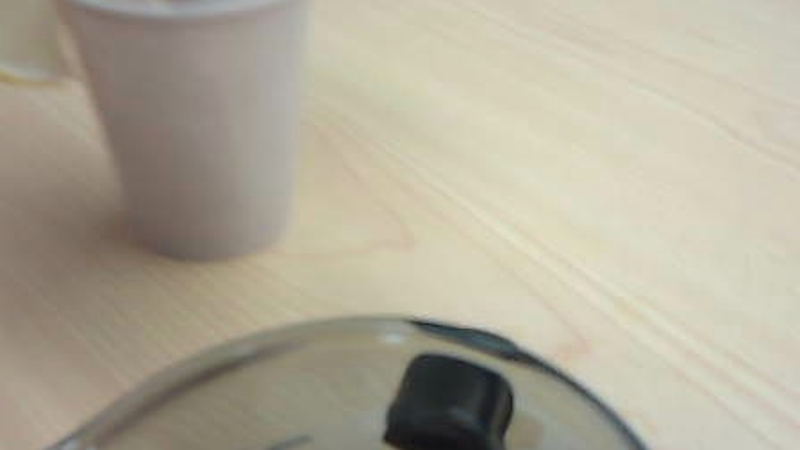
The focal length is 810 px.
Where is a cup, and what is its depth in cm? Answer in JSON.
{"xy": [193, 72], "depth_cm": 21.4}
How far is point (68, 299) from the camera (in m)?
0.25
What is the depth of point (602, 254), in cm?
28.6
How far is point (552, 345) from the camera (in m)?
0.25
